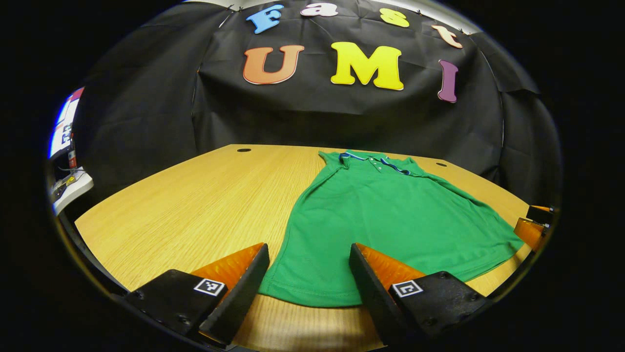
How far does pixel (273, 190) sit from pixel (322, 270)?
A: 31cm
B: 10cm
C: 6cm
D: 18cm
D: 18cm
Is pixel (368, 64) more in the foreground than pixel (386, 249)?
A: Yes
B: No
B: No
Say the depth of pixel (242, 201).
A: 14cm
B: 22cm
B: 22cm
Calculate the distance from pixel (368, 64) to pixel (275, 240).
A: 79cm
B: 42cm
A: 79cm
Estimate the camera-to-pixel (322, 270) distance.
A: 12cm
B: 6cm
A: 12cm
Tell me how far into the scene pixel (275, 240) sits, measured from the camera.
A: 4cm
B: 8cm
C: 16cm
C: 16cm
